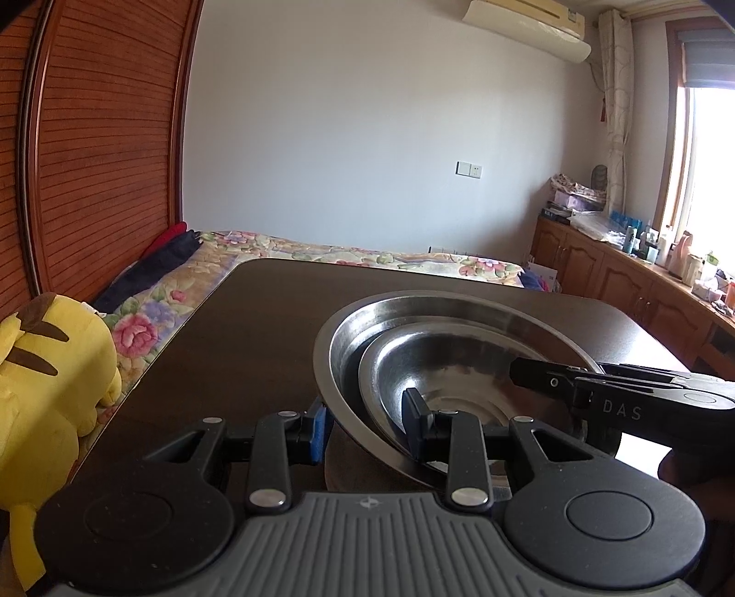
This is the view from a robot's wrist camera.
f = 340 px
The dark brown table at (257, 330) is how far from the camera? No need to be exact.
32 centimetres
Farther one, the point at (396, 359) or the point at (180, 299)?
the point at (180, 299)
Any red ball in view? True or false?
false
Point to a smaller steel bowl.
(441, 372)
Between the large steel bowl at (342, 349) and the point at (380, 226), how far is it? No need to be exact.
203 centimetres
